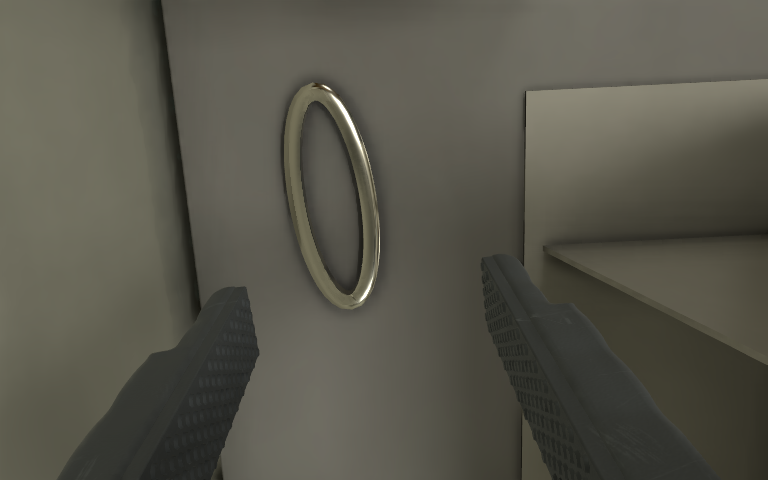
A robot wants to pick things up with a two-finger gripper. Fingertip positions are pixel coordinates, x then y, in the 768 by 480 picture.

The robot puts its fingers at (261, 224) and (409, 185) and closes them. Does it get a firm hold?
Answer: Yes

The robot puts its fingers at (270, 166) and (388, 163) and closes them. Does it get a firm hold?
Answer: Yes

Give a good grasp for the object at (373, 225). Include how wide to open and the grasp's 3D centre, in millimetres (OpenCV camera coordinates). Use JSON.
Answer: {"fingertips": [[270, 205], [397, 191]], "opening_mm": 68, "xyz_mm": [-27, -22, 344]}

